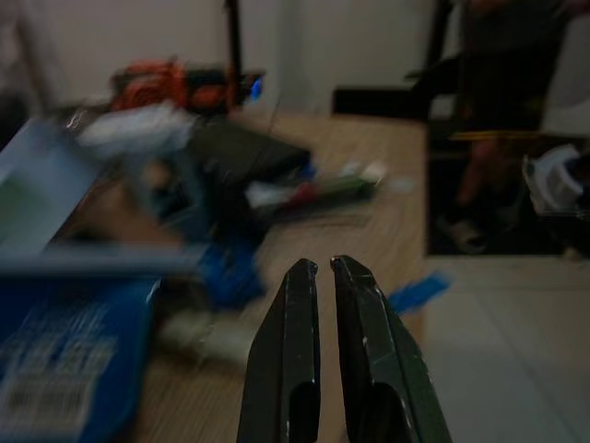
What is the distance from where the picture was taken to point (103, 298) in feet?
0.69

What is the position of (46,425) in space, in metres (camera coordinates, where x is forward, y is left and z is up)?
(0.169, 0.114, -0.092)

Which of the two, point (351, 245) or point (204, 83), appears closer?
point (351, 245)

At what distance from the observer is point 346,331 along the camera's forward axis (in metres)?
0.09

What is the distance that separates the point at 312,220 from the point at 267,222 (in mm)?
51

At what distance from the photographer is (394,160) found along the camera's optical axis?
49.7 centimetres

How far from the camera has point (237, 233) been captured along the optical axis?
34.0 cm

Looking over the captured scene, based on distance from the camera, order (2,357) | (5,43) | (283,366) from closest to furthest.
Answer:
(283,366)
(2,357)
(5,43)

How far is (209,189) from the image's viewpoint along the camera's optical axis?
0.33 metres

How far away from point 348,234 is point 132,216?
195mm

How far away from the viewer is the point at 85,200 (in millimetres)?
289

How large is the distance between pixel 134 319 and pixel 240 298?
8.5cm

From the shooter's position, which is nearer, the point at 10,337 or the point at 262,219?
the point at 10,337

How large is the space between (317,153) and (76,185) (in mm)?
314

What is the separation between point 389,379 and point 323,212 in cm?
33.6

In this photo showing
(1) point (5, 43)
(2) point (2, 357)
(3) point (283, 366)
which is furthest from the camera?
(1) point (5, 43)

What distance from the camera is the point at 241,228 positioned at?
1.117 ft

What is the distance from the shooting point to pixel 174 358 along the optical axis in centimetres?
23.6

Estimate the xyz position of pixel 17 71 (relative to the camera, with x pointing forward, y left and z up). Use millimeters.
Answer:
(567, 428, 226)

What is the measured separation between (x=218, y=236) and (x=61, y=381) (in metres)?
0.18

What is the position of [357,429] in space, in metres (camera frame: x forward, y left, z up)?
(0.071, -0.011, -0.040)

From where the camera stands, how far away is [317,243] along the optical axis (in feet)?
1.19
